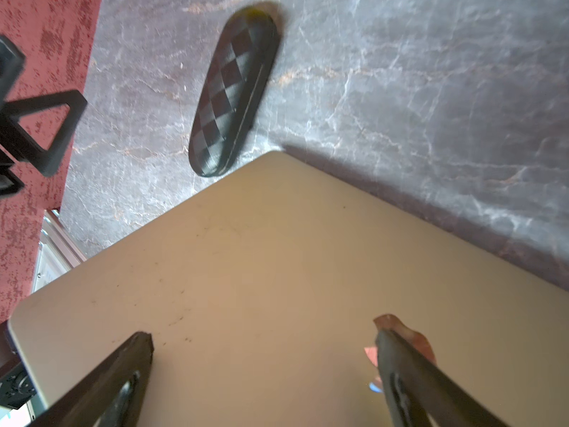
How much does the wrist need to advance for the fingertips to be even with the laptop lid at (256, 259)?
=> 2.2 inches
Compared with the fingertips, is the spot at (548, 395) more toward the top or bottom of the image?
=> bottom
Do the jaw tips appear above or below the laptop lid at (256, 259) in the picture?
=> below
